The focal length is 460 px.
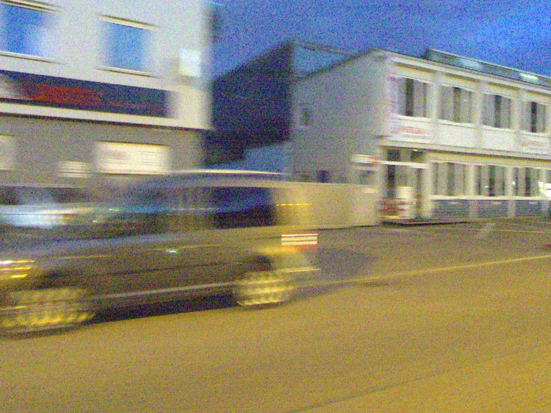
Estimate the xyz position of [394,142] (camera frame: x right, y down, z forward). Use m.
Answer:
(4.93, -2.57, 18.96)

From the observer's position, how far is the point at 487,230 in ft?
55.2

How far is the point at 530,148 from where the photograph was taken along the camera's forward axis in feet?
77.4

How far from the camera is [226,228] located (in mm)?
6167

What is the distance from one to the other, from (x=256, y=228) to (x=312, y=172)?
1674 centimetres

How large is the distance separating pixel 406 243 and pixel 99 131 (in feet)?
30.9

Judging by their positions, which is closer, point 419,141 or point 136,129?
point 136,129

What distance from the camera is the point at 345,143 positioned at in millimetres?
20571

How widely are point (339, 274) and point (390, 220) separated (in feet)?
35.5

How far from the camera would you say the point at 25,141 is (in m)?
12.8

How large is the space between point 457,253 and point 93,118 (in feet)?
35.5

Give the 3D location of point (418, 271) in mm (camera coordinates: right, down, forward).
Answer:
(3038, 1328, 9744)

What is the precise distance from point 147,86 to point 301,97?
11.1 metres

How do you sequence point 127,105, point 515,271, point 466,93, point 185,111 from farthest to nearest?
point 466,93 > point 185,111 > point 127,105 > point 515,271

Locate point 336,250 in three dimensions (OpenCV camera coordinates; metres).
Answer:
(1.51, 1.02, 11.31)

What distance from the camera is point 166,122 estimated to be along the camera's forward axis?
47.3ft

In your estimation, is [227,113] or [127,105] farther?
[227,113]

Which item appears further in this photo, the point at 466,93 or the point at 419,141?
the point at 466,93

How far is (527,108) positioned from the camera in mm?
23525

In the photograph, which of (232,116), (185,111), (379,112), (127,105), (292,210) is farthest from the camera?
(232,116)

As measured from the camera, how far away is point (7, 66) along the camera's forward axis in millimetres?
12365

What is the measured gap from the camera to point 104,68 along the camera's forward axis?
13506 millimetres

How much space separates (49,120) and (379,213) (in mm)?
12298
